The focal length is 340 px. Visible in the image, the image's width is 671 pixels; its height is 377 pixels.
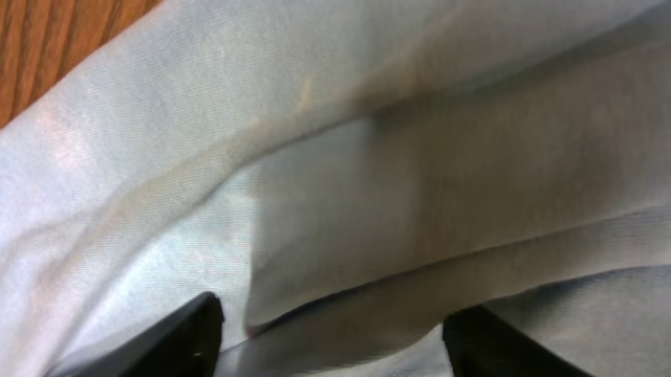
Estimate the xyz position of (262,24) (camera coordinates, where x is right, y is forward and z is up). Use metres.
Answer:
(-0.019, 0.092, 0.044)

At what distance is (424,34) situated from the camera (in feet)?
0.262

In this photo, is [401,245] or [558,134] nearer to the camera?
[558,134]

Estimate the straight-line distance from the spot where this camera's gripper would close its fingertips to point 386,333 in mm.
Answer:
20

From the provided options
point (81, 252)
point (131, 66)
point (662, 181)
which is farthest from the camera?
point (81, 252)

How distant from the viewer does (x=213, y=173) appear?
108mm

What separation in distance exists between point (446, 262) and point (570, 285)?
3.2 cm

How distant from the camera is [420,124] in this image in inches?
3.39

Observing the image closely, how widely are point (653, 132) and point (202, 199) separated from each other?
11.9cm

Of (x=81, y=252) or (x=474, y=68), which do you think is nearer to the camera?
(x=474, y=68)

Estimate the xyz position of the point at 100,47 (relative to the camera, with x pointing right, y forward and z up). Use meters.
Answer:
(-0.074, 0.107, 0.044)

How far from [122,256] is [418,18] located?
0.135 m

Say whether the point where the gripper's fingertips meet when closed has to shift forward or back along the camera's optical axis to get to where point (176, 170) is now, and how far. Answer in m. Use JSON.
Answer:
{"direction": "forward", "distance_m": 0.019}

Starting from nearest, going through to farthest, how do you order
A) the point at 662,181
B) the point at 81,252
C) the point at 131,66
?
the point at 662,181 → the point at 131,66 → the point at 81,252

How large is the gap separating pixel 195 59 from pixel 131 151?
43mm

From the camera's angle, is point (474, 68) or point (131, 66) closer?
point (474, 68)

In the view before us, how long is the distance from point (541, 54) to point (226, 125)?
8.5 cm

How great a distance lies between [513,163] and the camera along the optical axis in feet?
0.262

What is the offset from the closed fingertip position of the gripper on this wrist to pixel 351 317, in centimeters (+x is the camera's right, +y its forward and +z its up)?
(0.6, 1.2, -0.6)

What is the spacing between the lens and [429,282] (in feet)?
0.311

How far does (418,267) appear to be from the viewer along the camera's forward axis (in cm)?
9.5

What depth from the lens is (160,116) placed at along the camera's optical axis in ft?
0.362

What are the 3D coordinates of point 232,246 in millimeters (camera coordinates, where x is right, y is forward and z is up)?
(-35, 118, -21)

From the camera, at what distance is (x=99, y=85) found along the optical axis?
0.112 meters

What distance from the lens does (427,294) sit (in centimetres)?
9.6

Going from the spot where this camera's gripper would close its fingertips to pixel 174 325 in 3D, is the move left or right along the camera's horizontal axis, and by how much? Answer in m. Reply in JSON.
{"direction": "left", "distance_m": 0.033}

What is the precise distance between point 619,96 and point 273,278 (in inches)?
4.09
